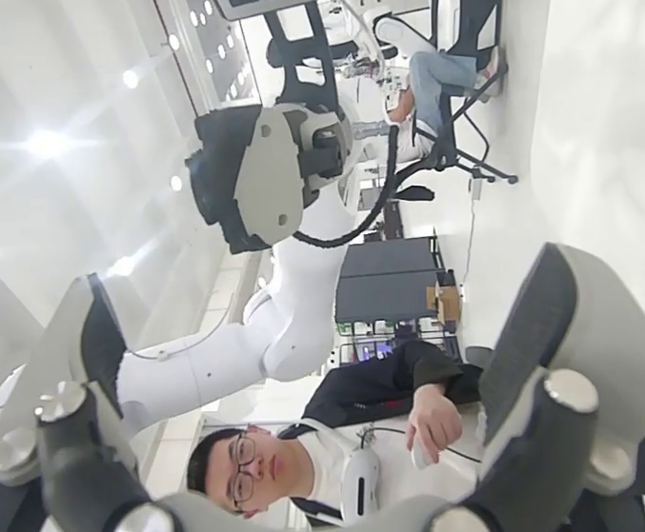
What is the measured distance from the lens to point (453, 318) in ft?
14.81

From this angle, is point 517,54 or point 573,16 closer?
point 573,16

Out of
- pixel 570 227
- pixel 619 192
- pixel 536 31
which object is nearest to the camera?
pixel 619 192

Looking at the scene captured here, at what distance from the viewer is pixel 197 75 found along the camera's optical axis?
6.01 m

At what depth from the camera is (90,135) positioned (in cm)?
470.5

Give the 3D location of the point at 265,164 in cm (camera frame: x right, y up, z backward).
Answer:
(-2.5, 4.5, -18.3)

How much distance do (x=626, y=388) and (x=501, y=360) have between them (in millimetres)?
22

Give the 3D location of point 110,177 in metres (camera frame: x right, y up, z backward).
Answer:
(-2.539, 1.075, -4.926)

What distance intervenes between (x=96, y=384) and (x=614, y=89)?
35.6 cm

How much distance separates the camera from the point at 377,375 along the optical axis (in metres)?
1.05

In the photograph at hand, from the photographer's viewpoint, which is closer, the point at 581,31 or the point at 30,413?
the point at 30,413

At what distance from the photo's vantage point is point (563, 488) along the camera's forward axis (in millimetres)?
66

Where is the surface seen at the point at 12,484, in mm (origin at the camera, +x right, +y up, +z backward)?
(-52, -37, -72)

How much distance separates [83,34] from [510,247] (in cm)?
502.3

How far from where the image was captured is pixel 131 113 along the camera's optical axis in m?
5.17

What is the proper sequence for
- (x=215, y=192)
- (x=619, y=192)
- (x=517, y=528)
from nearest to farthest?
(x=517, y=528) < (x=215, y=192) < (x=619, y=192)

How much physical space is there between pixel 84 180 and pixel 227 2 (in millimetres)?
5220

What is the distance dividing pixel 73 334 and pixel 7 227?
4.97 meters

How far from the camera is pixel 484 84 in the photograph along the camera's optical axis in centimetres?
268.0

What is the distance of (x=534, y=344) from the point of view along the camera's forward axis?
0.274 ft

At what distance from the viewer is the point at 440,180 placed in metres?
4.67

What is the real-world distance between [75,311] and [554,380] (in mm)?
100

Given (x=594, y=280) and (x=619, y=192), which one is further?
(x=619, y=192)
